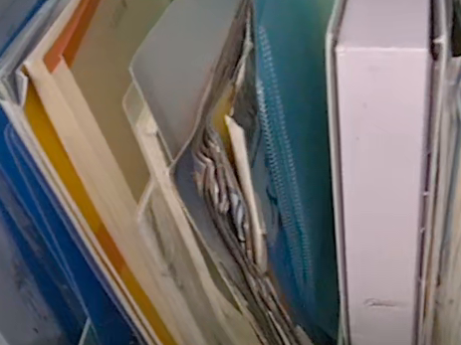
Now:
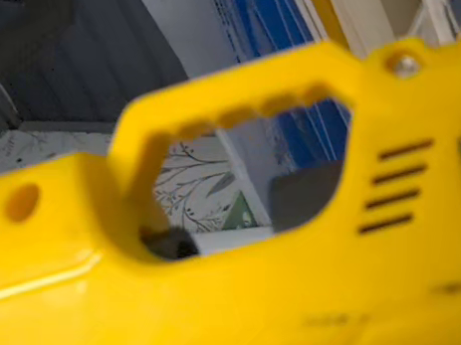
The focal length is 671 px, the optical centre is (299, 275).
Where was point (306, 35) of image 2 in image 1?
[45, 188]
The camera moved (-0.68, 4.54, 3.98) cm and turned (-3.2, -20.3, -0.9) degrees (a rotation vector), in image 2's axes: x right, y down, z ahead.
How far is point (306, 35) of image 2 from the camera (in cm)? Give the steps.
In image 1: (45, 188)
Lens distortion: small, but non-square pixels can throw off triangulation
Estimated depth: about 33.9 cm
